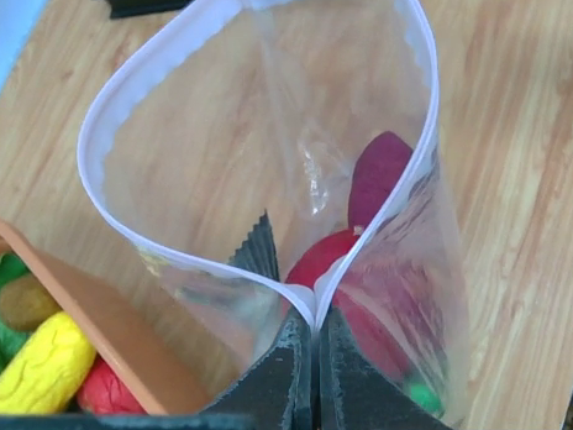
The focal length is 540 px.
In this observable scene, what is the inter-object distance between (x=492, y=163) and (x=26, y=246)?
0.380 m

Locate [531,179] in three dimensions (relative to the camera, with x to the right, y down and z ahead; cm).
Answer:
(21.3, -3.1, 45.1)

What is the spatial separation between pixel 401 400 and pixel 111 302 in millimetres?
421

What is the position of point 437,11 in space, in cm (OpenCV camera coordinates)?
(15.2, -20.2, 53.6)

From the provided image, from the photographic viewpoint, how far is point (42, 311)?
39.8 centimetres

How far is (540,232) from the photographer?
43.5cm

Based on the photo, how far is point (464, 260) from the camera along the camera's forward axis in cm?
44.6

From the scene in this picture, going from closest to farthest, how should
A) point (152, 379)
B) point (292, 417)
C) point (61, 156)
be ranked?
point (292, 417) → point (152, 379) → point (61, 156)

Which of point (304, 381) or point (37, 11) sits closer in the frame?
point (304, 381)

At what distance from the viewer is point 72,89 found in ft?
2.152

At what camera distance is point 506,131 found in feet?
1.551

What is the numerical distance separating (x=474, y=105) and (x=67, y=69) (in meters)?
0.477

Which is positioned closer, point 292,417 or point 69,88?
point 292,417

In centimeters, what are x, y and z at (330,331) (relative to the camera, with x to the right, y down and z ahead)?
(1.0, 2.6, 11.5)

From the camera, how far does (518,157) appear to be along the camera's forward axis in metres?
0.461

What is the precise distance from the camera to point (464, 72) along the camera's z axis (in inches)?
19.87

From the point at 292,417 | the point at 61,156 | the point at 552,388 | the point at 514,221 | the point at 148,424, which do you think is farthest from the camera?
the point at 61,156

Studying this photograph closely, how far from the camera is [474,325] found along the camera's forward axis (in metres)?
0.427

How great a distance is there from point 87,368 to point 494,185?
0.363 metres

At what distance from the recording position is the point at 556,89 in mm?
471

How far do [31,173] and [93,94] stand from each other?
115 millimetres

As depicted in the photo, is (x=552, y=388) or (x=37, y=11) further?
(x=37, y=11)

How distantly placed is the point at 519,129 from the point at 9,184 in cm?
55.5
